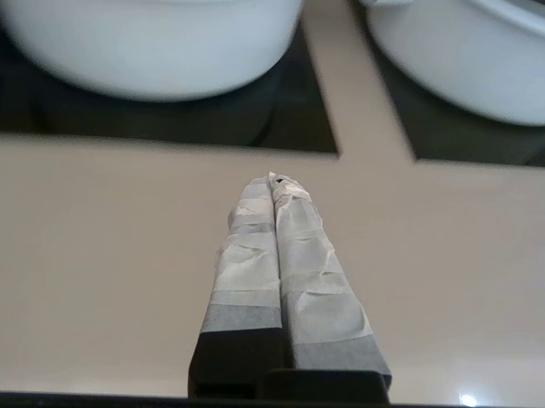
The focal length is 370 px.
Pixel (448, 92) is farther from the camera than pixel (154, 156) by 10.5 cm.
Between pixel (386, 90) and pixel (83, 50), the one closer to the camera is pixel (83, 50).
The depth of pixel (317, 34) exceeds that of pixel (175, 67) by 16.0 cm.
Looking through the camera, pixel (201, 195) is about 30.8 cm away.
